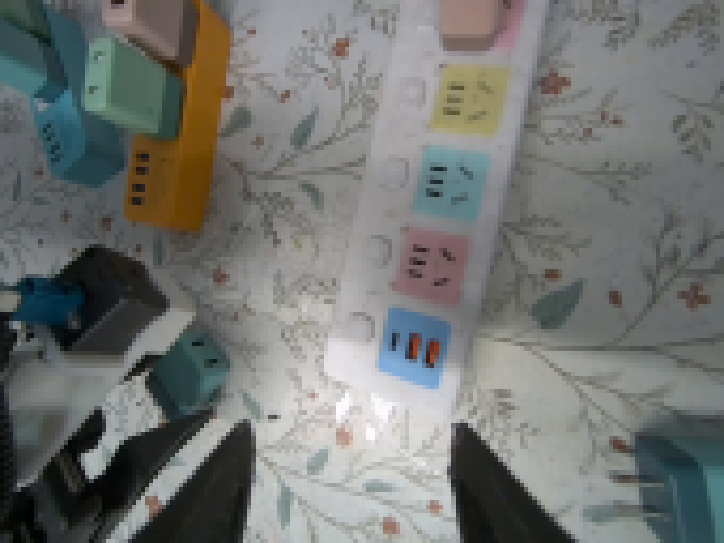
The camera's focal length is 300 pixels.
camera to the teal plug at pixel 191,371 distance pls ~8.3 inches.
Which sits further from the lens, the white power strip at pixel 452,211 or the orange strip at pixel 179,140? The orange strip.
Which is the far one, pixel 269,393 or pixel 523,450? Pixel 269,393.
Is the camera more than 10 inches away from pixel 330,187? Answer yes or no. No.
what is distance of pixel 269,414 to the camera ~8.7 inches.
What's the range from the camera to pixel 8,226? ~12.3 inches.
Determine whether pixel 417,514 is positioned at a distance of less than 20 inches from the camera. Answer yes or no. Yes.
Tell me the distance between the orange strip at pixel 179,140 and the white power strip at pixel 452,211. ~7.6 inches.
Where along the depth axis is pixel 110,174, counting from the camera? ~10.6 inches.
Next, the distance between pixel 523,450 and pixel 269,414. ~6.5 inches.
